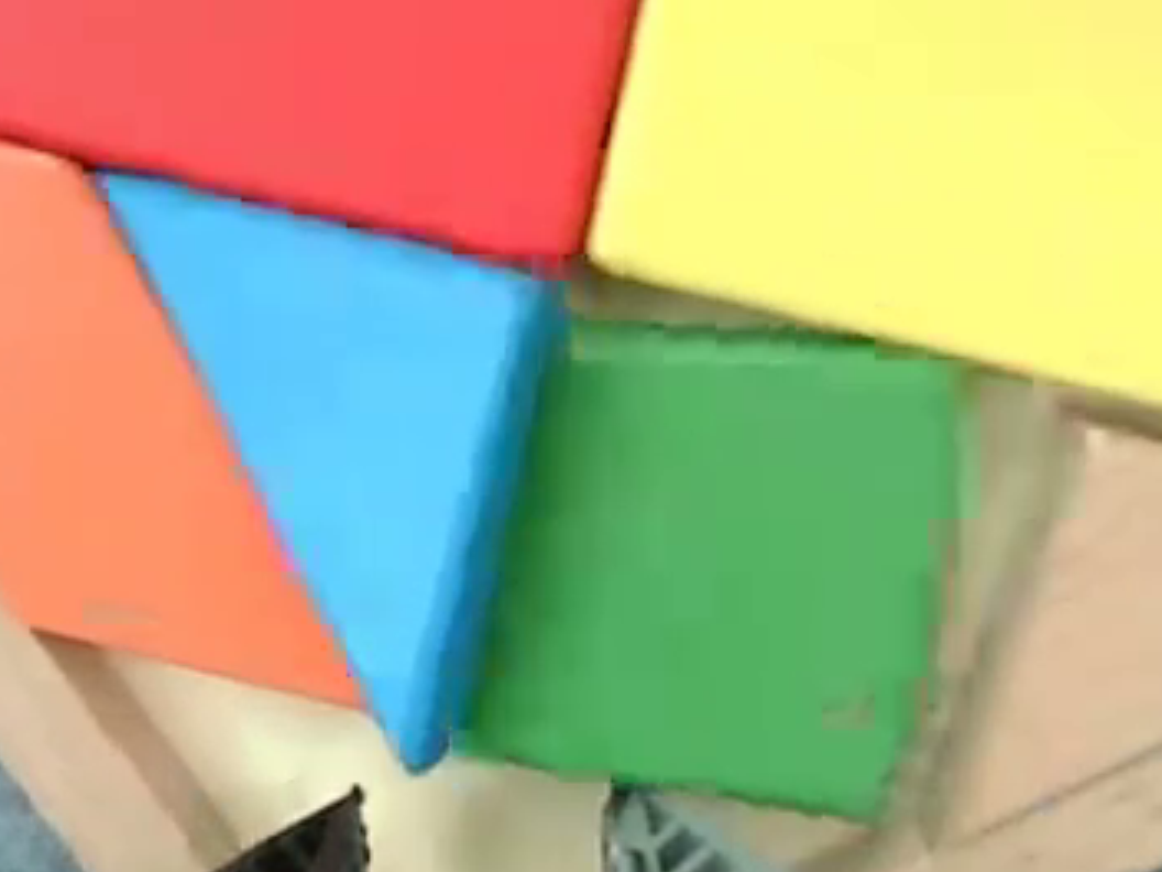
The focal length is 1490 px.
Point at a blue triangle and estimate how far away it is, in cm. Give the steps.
Location: (358, 394)
Edge pixels: (249, 479), (563, 317)
Apparent size = sqrt((563 - 249)**2 + (479 - 317)**2) = 353 px
Actual size ~ 2.6 cm
Distance from the camera = focal length * actual size / apparent size = 1490 * 2.6 / 353 = 11.0 cm
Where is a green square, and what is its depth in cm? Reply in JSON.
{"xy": [717, 563], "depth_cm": 10.9}
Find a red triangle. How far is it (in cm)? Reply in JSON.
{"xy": [193, 1], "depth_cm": 10.0}
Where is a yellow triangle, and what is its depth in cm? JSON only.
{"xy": [1048, 130], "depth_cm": 9.8}
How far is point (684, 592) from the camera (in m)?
0.110
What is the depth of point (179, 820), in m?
0.124
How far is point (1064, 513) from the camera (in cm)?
10.7
